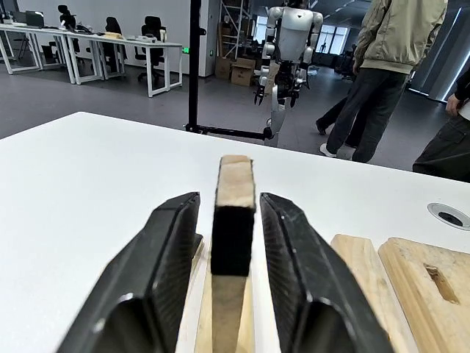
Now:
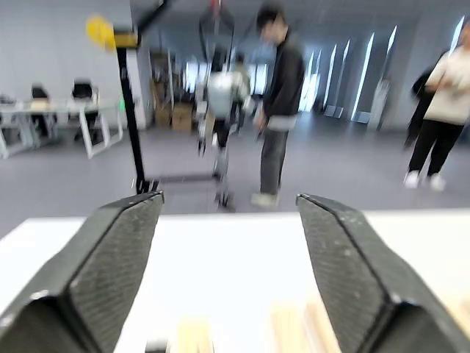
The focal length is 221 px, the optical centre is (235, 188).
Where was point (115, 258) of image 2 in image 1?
on the gripper
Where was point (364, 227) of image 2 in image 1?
on the gripper
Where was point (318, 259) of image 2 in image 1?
on the gripper
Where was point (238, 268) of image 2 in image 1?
[292, 194]
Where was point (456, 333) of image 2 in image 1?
on the gripper
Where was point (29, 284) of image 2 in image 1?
on the gripper
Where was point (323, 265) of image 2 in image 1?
on the gripper
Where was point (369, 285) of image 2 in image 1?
on the gripper
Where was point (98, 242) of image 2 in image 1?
on the gripper
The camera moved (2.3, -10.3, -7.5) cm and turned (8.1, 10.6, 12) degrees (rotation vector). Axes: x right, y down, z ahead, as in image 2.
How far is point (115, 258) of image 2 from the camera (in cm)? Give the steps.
Same point in image 1: it moves with the camera, so can't triangulate
Depth by eye ≈ 6.4 cm
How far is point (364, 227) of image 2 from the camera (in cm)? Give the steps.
Same point in image 1: it moves with the camera, so can't triangulate
Depth by eye ≈ 6.5 cm
